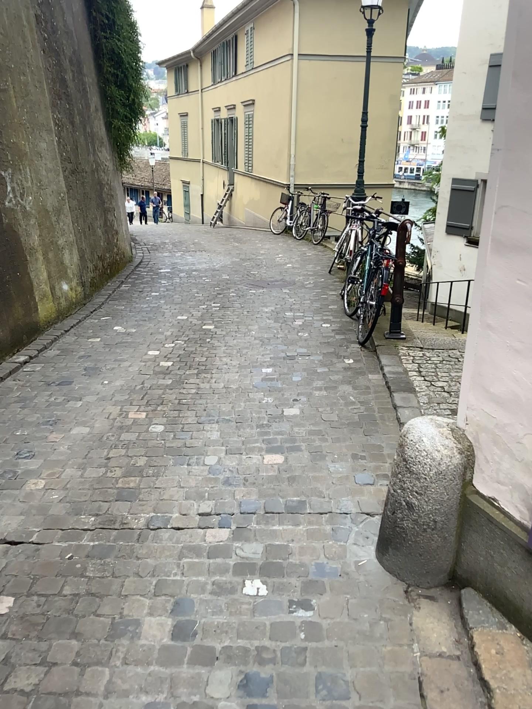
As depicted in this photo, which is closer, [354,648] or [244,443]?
[354,648]

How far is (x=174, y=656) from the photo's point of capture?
1.78 metres

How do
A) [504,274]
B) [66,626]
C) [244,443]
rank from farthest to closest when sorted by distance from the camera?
1. [244,443]
2. [66,626]
3. [504,274]

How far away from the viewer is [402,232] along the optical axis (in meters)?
4.70

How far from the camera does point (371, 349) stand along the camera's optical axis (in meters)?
4.66

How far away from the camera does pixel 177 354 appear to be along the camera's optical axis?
4699mm

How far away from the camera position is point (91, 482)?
277 centimetres

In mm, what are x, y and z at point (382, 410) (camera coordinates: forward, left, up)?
(3520, -703, -378)

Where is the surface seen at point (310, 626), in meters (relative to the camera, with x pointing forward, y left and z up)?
(1.89, -0.15, -0.90)

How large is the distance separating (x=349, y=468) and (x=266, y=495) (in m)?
0.46

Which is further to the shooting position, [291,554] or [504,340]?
[291,554]

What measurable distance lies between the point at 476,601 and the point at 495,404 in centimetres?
70

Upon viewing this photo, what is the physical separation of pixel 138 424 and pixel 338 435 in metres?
1.15

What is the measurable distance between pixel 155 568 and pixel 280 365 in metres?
2.37

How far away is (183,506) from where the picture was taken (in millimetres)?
2553

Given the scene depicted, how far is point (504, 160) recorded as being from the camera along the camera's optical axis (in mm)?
1652

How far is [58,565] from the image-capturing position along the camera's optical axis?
86.2 inches

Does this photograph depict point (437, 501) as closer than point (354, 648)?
No

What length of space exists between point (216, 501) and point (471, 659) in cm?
120

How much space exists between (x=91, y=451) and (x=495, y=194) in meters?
2.32

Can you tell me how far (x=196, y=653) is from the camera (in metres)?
1.79

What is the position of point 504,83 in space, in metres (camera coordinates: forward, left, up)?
(1.65, -0.67, 0.74)

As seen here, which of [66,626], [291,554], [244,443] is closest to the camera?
[66,626]
